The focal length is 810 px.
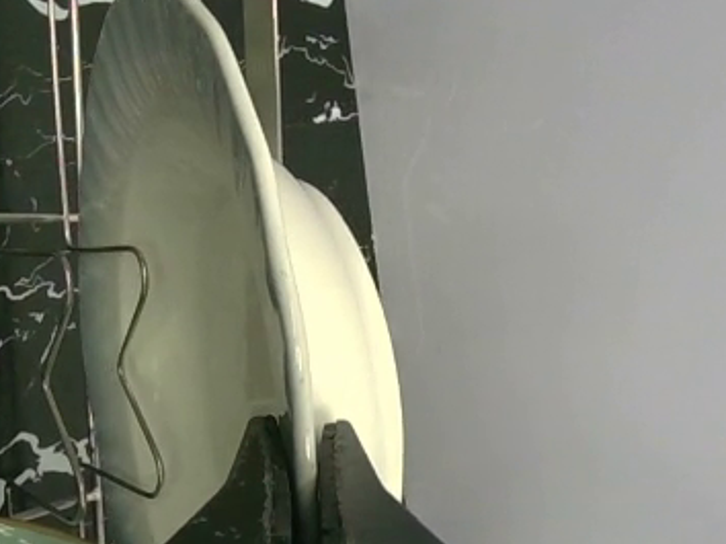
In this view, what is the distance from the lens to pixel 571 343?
1.481ft

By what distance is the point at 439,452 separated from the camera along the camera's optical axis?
1.708ft

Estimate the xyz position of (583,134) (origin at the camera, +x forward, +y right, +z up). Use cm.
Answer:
(42.3, 11.2, 6.9)

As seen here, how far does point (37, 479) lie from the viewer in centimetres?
31.3

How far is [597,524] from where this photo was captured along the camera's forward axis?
1.524 ft

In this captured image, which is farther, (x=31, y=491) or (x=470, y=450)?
(x=470, y=450)

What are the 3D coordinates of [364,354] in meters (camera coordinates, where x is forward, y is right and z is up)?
(0.157, 0.000, -0.016)

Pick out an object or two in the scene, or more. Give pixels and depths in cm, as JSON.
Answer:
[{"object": "bowl", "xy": [195, 239], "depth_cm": 20.1}]

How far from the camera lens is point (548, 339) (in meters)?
0.458

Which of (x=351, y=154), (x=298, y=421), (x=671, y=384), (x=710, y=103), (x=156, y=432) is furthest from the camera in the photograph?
(x=351, y=154)

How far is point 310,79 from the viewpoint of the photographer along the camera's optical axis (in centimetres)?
45.8

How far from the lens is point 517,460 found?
1.600ft

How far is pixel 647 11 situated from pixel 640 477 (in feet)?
0.791

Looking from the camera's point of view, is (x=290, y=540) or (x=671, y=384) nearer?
(x=290, y=540)

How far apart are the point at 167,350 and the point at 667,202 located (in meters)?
0.283

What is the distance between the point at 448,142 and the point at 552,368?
0.465 ft

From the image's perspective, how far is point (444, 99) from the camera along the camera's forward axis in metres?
0.464

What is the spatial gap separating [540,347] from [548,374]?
0.64 inches
